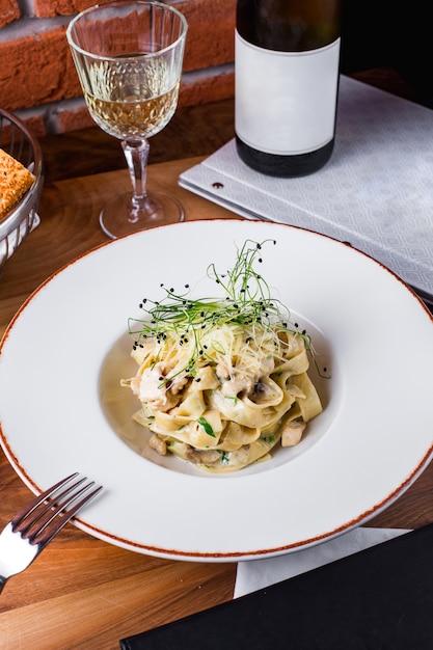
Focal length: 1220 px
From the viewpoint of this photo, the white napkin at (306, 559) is 26.6 in away.
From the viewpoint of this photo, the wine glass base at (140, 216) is 35.6 in away.
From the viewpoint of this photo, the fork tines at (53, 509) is 25.6 in away.
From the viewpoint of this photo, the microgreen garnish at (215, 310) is 29.1 in away.
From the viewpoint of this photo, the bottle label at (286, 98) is 33.7 in away.
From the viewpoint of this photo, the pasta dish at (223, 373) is 27.9 in away.
